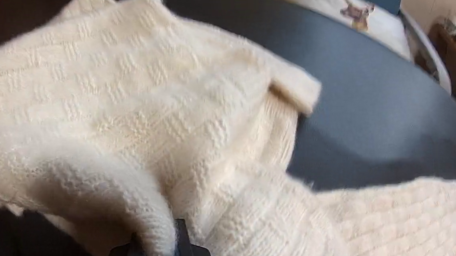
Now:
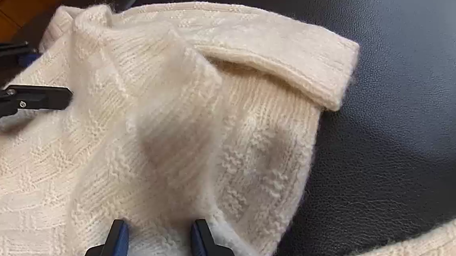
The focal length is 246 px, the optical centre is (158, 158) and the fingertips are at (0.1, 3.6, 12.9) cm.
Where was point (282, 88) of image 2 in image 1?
[276, 96]
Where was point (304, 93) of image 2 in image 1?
[290, 102]
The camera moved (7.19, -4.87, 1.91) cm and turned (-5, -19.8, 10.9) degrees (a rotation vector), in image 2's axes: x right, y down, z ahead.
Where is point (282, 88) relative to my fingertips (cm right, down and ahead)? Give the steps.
Same point in image 1: (276, 96)
Lens distortion: noticeable, but triangulation still works here
Corrected for the turn = (276, 96) rotated by (5, 19.8, -10.9) degrees = (392, 14)
Parallax in x = 392 − 282 = 110 px
Pixels from centre = 392 − 158 = 234 px
Depth = (focal length × move right − pixels from centre × move ahead) / parallax = (246 × 7.19 − 234 × 1.91) / 110 = (1768.74 − 446.94) / 110 = 1321.8 / 110 = 12.0 cm
Right of the camera ≈ 6.9 cm
Down from the camera ≈ -3.9 cm
From the fingertips = (right, down, depth) − fingertips = (6.9, -3.9, 12.0) − (0.1, 3.6, 12.9) = (6.8, -7.5, -0.9) cm
Between the fingers? no
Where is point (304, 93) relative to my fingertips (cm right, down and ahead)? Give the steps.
Same point in image 1: (290, 102)
Lens distortion: noticeable, but triangulation still works here
Corrected for the turn = (290, 102) rotated by (5, 19.8, -10.9) degrees = (416, 15)
Parallax in x = 416 − 304 = 112 px
Pixels from centre = 416 − 158 = 258 px
Depth = (focal length × move right − pixels from centre × move ahead) / parallax = (246 × 7.19 − 258 × 1.91) / 112 = (1768.74 − 492.78) / 112 = 1275.96 / 112 = 11.4 cm
Right of the camera ≈ 8.0 cm
Down from the camera ≈ -3.6 cm
From the fingertips = (right, down, depth) − fingertips = (8.0, -3.6, 11.4) − (0.1, 3.6, 12.9) = (7.9, -7.2, -1.5) cm
Between the fingers? no
